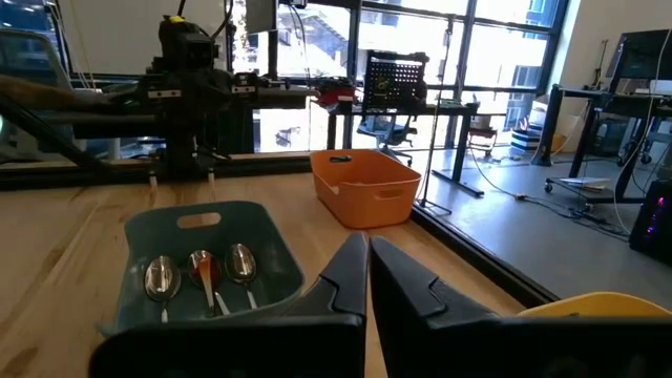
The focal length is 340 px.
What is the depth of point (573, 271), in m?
2.025
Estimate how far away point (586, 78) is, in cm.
476.4
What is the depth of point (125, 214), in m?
0.531
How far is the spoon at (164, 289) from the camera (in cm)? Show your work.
Actual size ≈ 3.1 cm
Endpoints: (145, 289), (177, 289)
Apparent size = 177 - 145 = 32 px
Depth = focal length × actual size / apparent size = 340 × 3.1 / 32 = 32.9 cm
